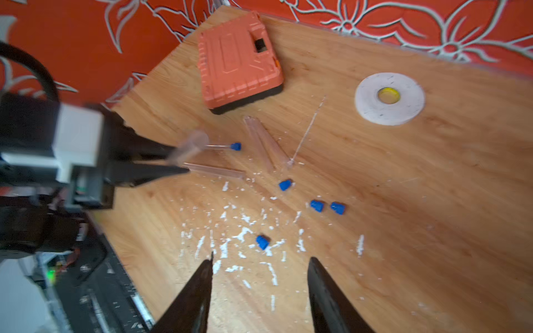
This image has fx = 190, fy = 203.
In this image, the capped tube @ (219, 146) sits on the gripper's left.
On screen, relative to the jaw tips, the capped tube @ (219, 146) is higher.
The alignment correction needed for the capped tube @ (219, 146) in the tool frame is 0.097 metres left and 0.072 metres down.
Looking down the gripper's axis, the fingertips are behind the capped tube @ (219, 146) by 0.330 metres.
